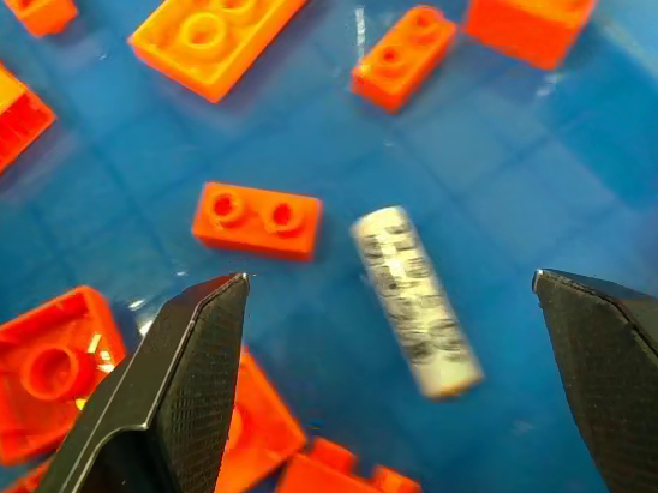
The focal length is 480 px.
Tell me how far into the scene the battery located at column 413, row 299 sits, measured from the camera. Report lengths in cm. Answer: 12.2
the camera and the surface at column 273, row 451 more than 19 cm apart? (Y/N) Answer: N
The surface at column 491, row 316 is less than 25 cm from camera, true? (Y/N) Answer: Y
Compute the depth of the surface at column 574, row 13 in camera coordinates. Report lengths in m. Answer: 0.142
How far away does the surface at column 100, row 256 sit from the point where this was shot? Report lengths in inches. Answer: 5.5
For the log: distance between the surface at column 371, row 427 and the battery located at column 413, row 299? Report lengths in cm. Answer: 3.5
